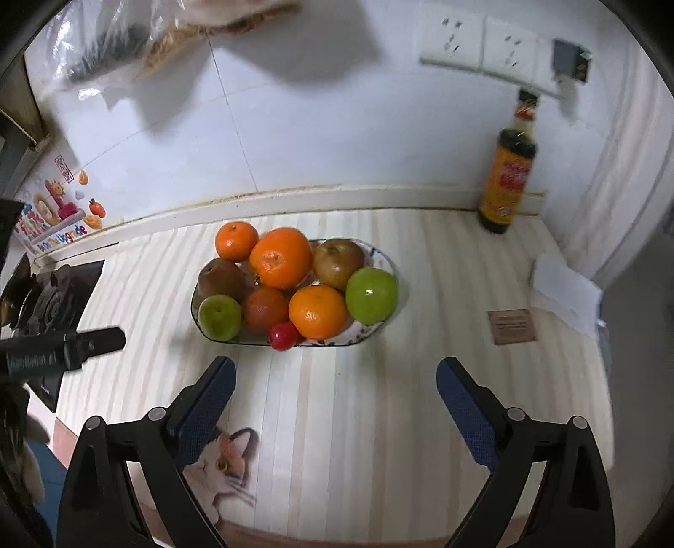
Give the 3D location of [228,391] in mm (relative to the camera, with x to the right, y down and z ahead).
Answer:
(-48, 46, 103)

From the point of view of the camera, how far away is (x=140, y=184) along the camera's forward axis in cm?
38.2

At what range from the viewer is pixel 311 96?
282 mm

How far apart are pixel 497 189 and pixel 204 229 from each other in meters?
0.517

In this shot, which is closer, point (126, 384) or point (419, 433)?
point (419, 433)

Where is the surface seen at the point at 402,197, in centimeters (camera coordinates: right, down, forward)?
(11.2, -15.0, 40.9)

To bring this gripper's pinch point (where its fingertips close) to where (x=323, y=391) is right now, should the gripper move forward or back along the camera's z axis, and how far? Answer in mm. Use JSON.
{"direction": "forward", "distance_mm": 141}

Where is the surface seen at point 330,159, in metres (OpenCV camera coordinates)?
(-0.007, -0.197, 0.370)

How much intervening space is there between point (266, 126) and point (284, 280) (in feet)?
0.755

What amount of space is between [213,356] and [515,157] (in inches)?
19.16

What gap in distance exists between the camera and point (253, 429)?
0.250 m

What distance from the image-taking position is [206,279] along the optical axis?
11.51 inches

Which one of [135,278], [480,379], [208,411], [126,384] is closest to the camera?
[208,411]

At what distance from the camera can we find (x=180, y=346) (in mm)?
317

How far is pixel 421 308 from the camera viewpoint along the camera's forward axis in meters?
0.315

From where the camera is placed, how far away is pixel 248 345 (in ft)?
1.018

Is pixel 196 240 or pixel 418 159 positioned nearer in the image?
pixel 418 159

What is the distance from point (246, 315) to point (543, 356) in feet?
1.229

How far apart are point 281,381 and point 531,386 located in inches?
11.96

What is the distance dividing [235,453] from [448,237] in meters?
0.418

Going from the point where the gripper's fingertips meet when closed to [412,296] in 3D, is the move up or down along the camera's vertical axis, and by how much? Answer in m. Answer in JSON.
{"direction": "up", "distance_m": 0.025}

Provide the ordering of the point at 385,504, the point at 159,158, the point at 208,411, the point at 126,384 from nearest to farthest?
1. the point at 208,411
2. the point at 385,504
3. the point at 126,384
4. the point at 159,158

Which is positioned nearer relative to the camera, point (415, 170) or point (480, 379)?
point (480, 379)

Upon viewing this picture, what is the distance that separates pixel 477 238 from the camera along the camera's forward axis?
373mm

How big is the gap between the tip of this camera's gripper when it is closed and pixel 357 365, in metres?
0.165

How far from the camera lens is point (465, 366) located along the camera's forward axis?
0.266 meters

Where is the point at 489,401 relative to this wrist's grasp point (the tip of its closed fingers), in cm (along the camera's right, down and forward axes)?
(5.4, 0.4, -5.5)
